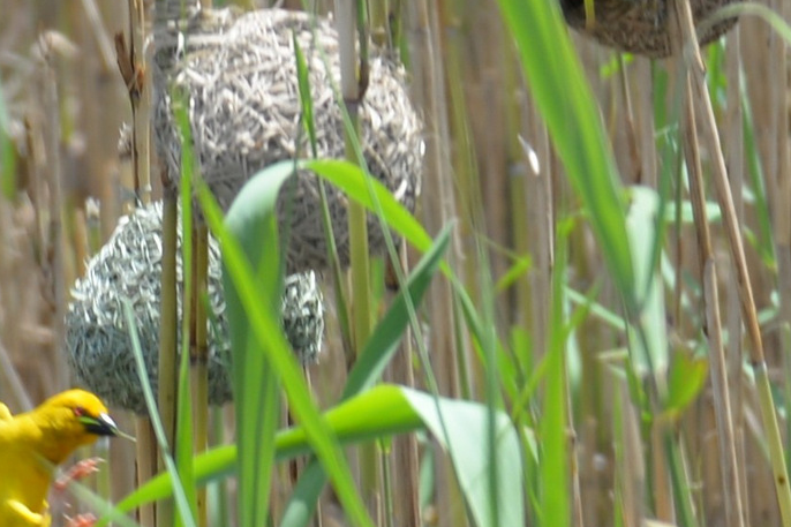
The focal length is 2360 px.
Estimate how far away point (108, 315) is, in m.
1.132
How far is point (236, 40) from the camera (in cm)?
107.5
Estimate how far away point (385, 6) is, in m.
1.099
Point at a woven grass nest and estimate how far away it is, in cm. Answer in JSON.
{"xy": [272, 122], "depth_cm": 105.1}
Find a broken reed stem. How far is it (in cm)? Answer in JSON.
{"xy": [196, 277], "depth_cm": 101.8}
